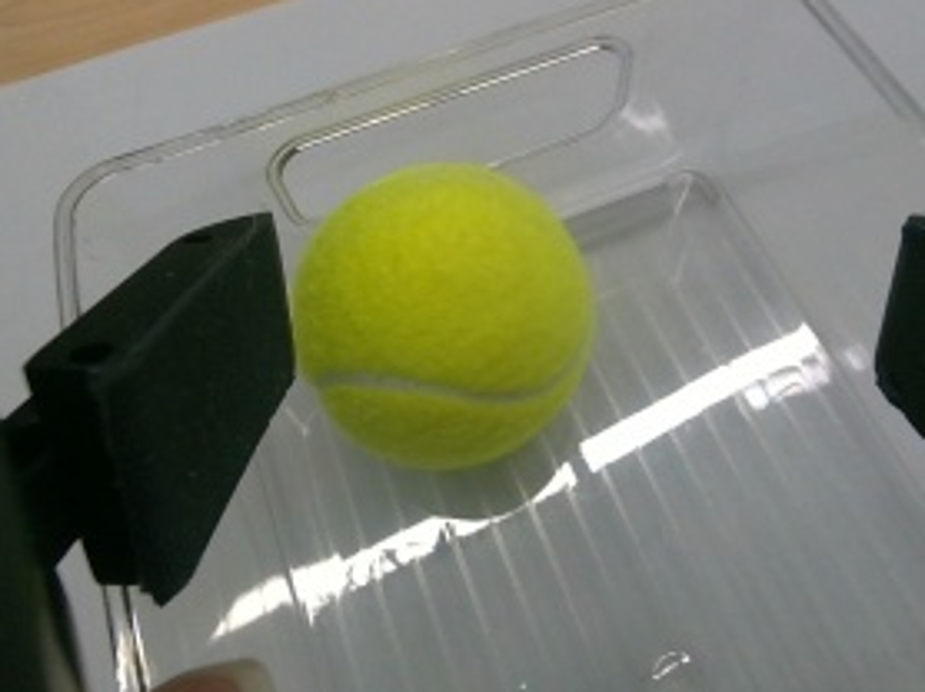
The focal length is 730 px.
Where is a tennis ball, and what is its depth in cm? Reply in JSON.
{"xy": [444, 291], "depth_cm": 13.4}
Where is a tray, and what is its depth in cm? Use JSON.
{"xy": [693, 560], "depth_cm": 17.0}
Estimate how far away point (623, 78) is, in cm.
23.7
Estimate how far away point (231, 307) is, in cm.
8.5
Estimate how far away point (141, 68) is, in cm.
25.1
